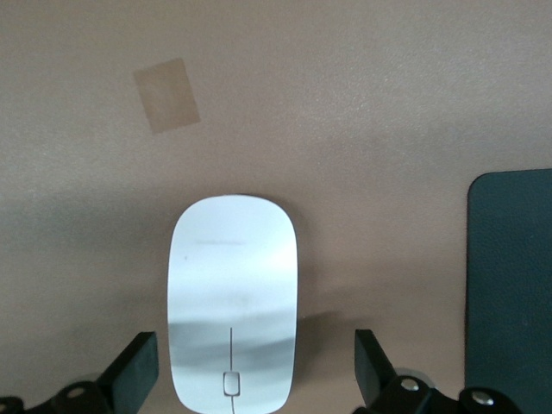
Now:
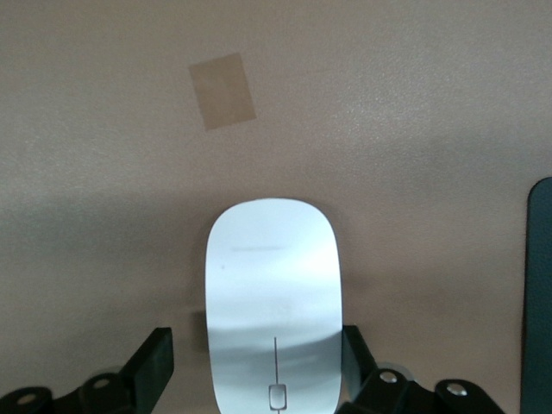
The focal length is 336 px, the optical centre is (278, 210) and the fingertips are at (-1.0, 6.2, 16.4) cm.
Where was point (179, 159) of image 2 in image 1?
[128, 163]
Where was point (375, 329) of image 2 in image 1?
[326, 320]
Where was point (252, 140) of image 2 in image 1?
[197, 142]
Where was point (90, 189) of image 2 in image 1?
[44, 192]
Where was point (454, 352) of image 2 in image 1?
[401, 342]
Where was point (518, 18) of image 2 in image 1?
[453, 18]
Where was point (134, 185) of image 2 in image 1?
[86, 188]
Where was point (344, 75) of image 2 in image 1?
[285, 77]
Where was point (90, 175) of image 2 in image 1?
[43, 179]
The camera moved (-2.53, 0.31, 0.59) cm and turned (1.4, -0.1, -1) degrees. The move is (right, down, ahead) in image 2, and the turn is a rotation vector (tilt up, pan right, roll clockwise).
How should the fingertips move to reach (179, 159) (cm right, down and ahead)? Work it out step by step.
Same point in image 1: (128, 163)
Lens distortion: small
Without the rotation = (128, 163) rotated by (-1.4, 0.1, 1) degrees = (130, 169)
Parallax in x = 130 - 179 = -49 px
Pixels from centre = 130 - 278 = -148 px
Depth = (focal length × move right - pixels from centre × move ahead) / parallax = (336 × (-2.53) - (-148) × 0.59) / (-49) = (-850.08 - (-87.32)) / (-49) = -762.76 / (-49) = 15.6 cm
Right of the camera = (x - centre x) × depth / focal length = (179 - 278) × 15.6 / 336 = -4.6 cm
Down from the camera = (y - centre y) × depth / focal length = (159 - 210) × 15.6 / 336 = -2.4 cm
From the fingertips = (right, down, depth) - fingertips = (-4.6, -2.4, 15.6) - (-1.0, 6.2, 16.4) = (-3.6, -8.6, -0.8) cm
Between the fingers? no
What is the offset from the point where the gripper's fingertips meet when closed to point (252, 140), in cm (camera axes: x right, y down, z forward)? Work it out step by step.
Same point in image 1: (197, 142)
Lens distortion: small
Without the rotation = (197, 142) rotated by (-1.4, 0.1, 1) degrees = (199, 149)
Parallax in x = 199 - 252 = -53 px
Pixels from centre = 199 - 278 = -79 px
Depth = (focal length × move right - pixels from centre × move ahead) / parallax = (336 × (-2.53) - (-79) × 0.59) / (-53) = (-850.08 - (-46.61)) / (-53) = -803.47 / (-53) = 15.2 cm
Right of the camera = (x - centre x) × depth / focal length = (252 - 278) × 15.2 / 336 = -1.2 cm
Down from the camera = (y - centre y) × depth / focal length = (140 - 210) × 15.2 / 336 = -3.2 cm
From the fingertips = (right, down, depth) - fingertips = (-1.2, -3.2, 15.2) - (-1.0, 6.2, 16.4) = (-0.2, -9.4, -1.2) cm
Between the fingers? no
